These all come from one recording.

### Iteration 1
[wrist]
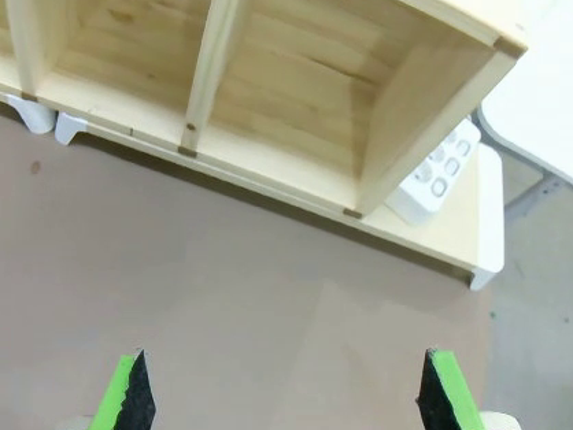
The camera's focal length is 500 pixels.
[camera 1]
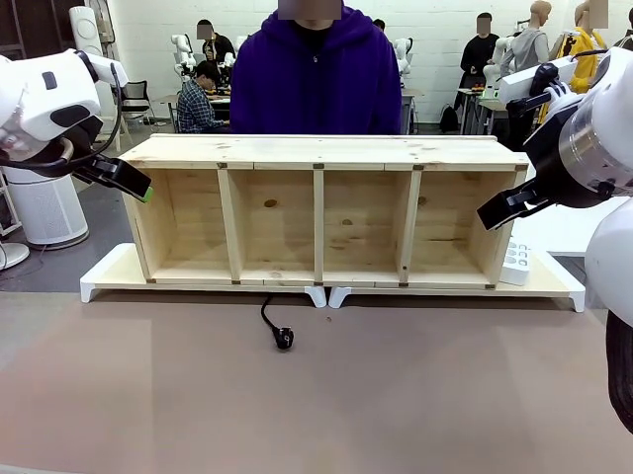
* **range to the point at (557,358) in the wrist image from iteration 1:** 68in

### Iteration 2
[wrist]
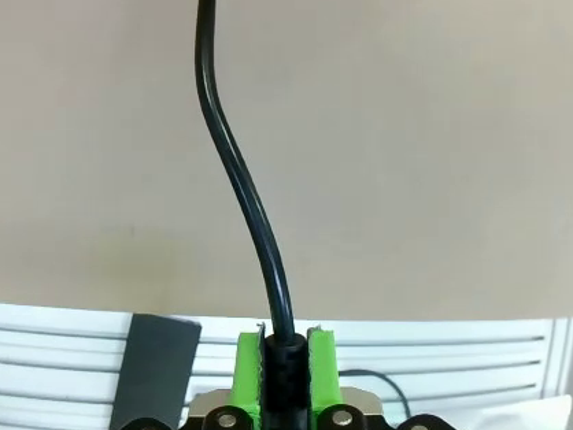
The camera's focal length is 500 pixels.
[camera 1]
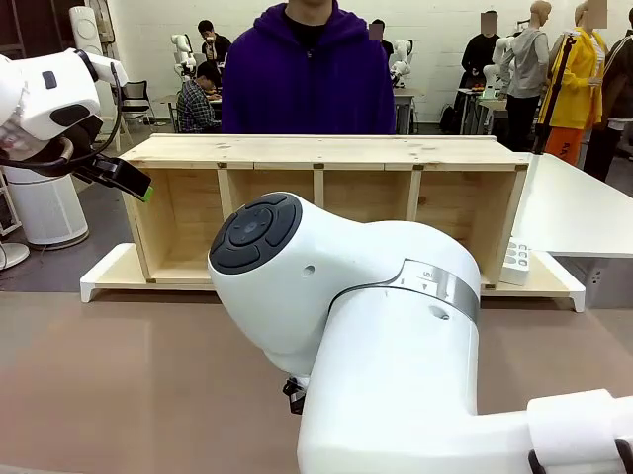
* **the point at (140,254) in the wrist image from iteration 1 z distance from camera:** 20in
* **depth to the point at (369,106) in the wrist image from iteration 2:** 12in
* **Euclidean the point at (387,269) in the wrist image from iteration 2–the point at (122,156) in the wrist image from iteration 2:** 7in
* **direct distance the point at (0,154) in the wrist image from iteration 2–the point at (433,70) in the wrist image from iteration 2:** 11in
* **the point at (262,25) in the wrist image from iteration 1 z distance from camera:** 22in
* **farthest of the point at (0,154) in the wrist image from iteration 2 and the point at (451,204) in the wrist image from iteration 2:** The point at (451,204) in the wrist image from iteration 2
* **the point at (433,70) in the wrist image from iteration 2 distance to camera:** 12in
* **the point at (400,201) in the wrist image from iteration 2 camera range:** 12in
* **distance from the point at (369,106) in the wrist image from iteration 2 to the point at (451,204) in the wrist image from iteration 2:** 3in
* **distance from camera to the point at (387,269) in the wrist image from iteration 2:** 12in
